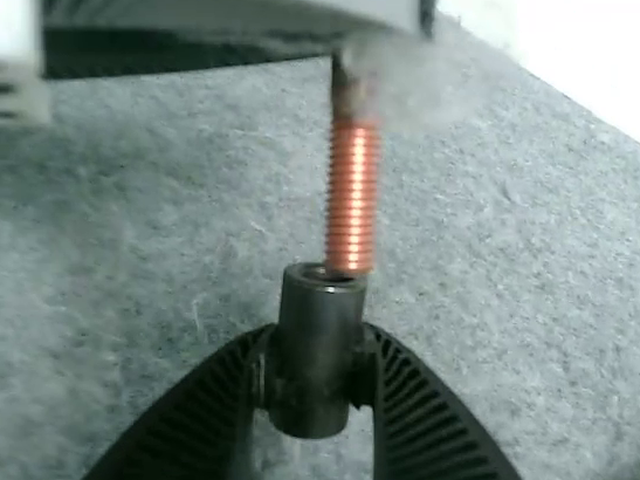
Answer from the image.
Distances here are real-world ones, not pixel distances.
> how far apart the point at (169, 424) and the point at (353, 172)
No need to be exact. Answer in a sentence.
A string stretched from the point at (169, 424) to the point at (353, 172) would measure 6 centimeters.
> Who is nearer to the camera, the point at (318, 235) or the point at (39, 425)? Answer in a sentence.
Between the point at (318, 235) and the point at (39, 425), the one more in the foreground is the point at (39, 425).
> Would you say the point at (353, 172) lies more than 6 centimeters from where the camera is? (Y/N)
Y
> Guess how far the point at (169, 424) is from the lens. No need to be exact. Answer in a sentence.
In this image, the depth of the point at (169, 424) is roughly 9 centimeters.
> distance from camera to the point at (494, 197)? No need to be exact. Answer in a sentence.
The point at (494, 197) appears at a camera distance of 31 centimeters.
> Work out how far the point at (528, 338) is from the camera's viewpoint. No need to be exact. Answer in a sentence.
The range from the camera to the point at (528, 338) is 25 centimeters.
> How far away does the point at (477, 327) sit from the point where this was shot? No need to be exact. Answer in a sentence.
The z-distance from the camera to the point at (477, 327) is 24 centimeters.
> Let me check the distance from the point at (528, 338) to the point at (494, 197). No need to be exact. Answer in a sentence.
A straight line from the point at (528, 338) to the point at (494, 197) would be 10 centimeters long.
